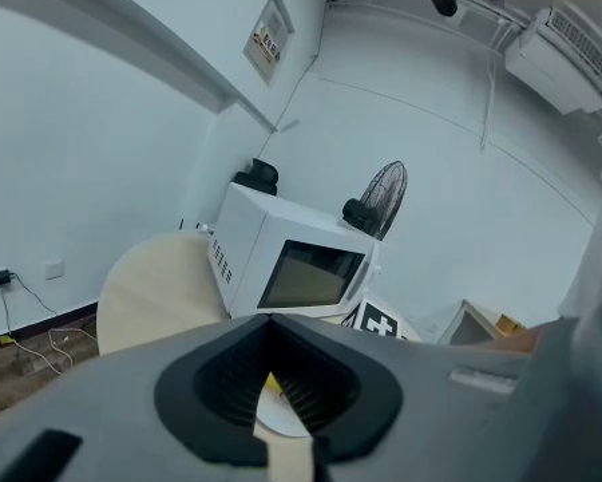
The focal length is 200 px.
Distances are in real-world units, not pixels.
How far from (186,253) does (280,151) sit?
59.04 inches

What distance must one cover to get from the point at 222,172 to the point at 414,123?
5.550ft

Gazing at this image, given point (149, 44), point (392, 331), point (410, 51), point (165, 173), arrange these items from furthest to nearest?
point (410, 51), point (165, 173), point (149, 44), point (392, 331)

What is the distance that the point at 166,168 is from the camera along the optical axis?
0.93 metres

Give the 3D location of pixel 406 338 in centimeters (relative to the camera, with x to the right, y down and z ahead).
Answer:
(37.0, 33.8, 66.1)

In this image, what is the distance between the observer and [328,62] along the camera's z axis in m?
1.55

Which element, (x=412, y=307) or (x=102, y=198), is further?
(x=412, y=307)

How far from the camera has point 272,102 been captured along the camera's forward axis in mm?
1390

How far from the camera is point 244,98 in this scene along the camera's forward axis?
107.4cm

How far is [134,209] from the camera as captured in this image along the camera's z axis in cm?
84.6

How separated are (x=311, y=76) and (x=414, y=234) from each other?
5.753 feet

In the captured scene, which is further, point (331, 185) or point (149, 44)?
point (331, 185)

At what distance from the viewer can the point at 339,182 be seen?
1.74 meters

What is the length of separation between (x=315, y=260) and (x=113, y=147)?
0.95 metres

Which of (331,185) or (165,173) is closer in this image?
(165,173)

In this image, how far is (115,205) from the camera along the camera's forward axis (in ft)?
2.37

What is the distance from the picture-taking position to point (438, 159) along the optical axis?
5.156 feet

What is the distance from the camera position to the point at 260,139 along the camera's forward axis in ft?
5.15

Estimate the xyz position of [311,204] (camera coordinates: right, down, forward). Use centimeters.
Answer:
(9.5, -33.0, 180.9)

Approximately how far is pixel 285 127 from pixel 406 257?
1.61 metres

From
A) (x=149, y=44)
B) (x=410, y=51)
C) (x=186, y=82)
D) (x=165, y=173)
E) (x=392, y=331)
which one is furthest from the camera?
(x=410, y=51)

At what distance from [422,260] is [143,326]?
6.538ft

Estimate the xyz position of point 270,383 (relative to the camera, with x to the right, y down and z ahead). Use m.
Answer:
(-0.042, 0.239, 0.304)
